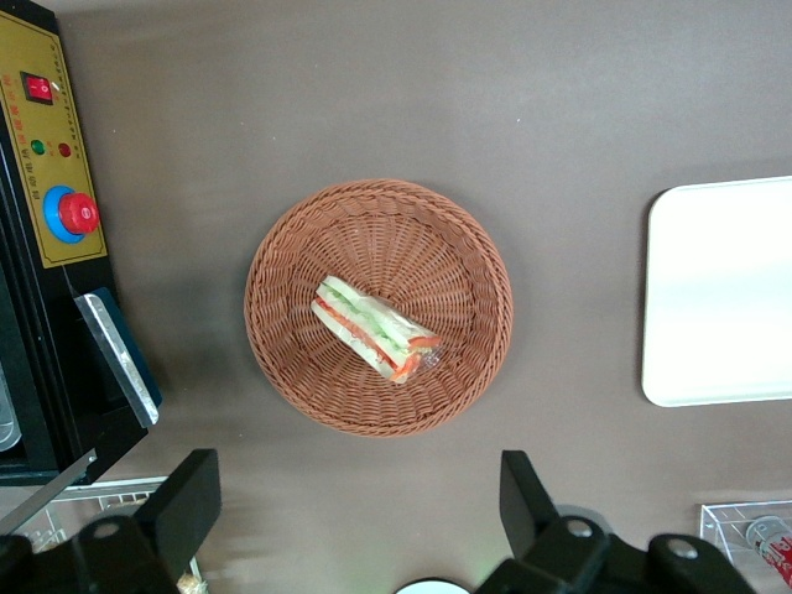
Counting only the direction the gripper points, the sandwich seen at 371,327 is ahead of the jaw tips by 12.6 in.
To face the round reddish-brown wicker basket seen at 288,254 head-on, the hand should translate 4.3 in to the left and 1.7 in up.
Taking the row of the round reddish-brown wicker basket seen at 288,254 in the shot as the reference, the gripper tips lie below it.
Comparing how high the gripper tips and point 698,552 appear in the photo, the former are higher.
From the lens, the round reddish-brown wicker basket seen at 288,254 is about 21.1 in away.
